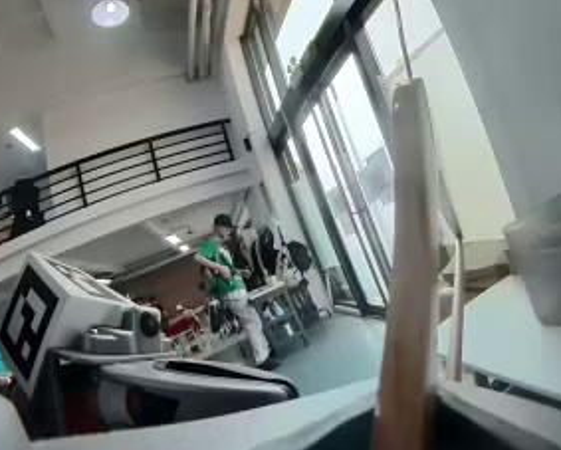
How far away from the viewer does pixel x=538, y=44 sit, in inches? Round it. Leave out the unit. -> 25
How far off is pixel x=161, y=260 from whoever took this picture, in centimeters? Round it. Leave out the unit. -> 572
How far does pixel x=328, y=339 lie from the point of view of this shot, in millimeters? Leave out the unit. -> 3346
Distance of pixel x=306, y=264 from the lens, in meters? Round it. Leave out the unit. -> 4.19
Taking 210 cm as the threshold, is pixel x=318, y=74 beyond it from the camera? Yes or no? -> yes
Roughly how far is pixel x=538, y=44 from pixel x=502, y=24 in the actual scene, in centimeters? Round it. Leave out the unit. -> 17
